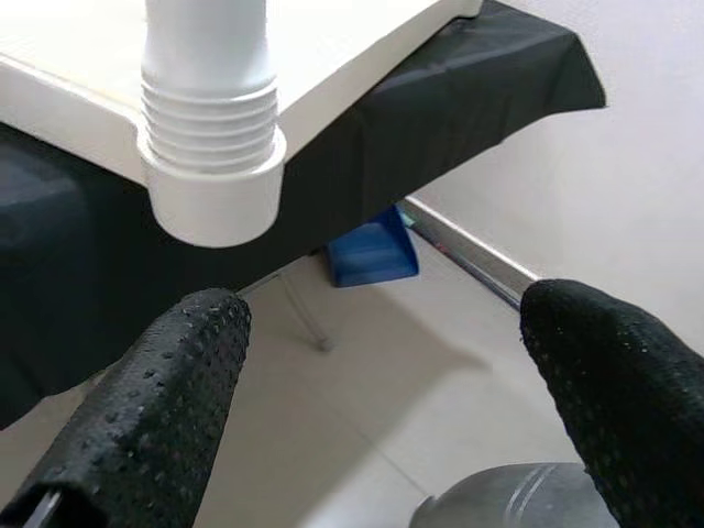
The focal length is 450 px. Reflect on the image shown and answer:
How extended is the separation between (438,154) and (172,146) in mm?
297

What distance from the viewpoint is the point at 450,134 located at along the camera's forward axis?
42.2 cm

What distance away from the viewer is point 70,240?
20.4cm

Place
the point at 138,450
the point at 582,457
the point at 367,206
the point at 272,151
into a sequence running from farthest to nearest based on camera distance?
1. the point at 367,206
2. the point at 272,151
3. the point at 582,457
4. the point at 138,450

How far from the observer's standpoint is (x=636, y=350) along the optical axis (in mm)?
69

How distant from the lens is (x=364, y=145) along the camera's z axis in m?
0.345

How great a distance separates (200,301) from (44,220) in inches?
6.53

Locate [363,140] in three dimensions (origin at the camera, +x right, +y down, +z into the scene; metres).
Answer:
(0.005, -0.094, 0.341)

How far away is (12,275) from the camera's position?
195mm

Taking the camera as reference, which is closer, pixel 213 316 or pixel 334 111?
pixel 213 316

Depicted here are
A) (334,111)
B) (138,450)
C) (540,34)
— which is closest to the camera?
(138,450)

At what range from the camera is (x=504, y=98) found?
1.483 feet

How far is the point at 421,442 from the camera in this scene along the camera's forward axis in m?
0.910

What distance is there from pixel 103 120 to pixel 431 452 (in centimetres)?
87.0

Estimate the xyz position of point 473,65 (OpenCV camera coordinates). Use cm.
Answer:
(10.9, -18.4, 41.2)

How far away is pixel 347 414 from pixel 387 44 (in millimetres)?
761

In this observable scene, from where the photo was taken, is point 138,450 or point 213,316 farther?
point 213,316

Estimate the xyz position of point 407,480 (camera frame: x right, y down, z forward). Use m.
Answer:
(0.099, 0.420, 0.860)

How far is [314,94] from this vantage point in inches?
10.45

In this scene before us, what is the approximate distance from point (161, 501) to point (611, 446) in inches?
2.72

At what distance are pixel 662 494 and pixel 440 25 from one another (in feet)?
1.523

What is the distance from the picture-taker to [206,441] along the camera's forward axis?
73 millimetres
